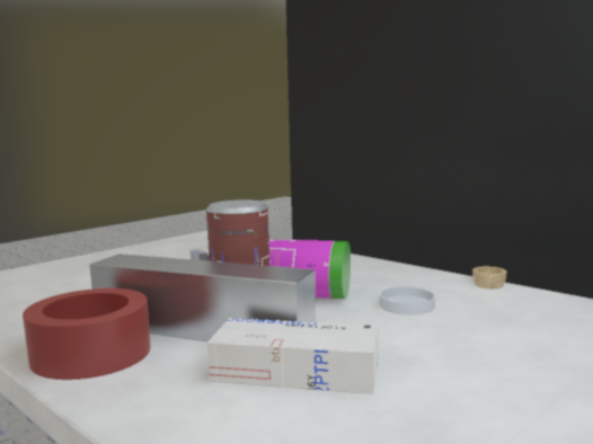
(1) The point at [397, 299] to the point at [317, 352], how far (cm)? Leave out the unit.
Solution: 23.8
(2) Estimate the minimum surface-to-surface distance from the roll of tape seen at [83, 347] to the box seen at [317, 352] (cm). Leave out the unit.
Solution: 7.6
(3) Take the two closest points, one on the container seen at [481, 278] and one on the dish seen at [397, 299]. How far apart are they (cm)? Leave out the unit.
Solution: 8.5
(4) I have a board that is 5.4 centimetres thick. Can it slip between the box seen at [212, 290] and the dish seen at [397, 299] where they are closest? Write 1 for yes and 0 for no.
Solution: 1
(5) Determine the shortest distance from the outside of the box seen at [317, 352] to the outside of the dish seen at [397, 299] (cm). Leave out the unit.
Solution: 13.0
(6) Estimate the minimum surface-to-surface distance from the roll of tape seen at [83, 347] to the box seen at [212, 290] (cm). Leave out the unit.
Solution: 0.7
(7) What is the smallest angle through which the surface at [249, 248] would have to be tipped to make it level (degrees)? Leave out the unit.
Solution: 90
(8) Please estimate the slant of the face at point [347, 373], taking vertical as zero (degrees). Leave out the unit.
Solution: 0
